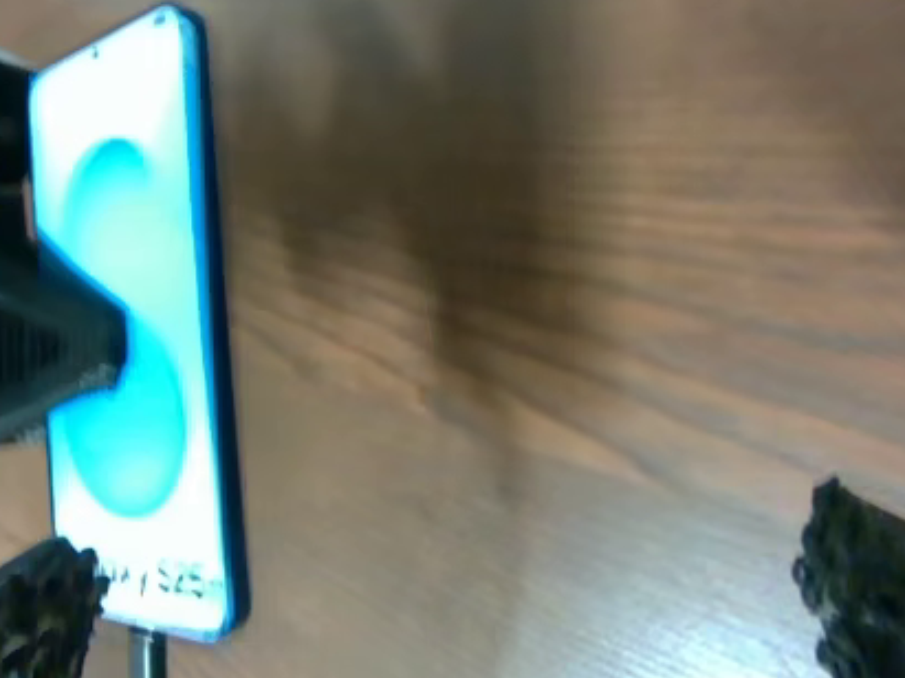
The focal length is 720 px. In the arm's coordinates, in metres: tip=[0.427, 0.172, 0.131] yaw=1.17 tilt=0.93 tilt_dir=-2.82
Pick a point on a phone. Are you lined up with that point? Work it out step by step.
Phone: at (144, 450)
Going straight down, the gripper lands at: (751, 525)
Gap right in the picture ≈ -0.108 m
Gap up in the picture ≈ 0.019 m
Picture right, in the arm's axes = (cos(yaw), sin(yaw)) = (cos(1.17), sin(1.17)) = (0.390, 0.921)
Picture up, in the arm's axes = (-sin(yaw), cos(yaw)) = (-0.921, 0.390)
Move = gap right * picture right + gap up * picture up = -0.108 * (0.390, 0.921) + 0.019 * (-0.921, 0.390) = (-0.060, -0.092) m
Goal = tip + move = (0.427, 0.172) + (-0.060, -0.092) = (0.367, 0.080) m
Distance to move = sqrt((-0.060)^2 + (-0.092)^2) = 0.110 m
Lined up (within 0.02 m)? 0.110 >= 0.02, so no
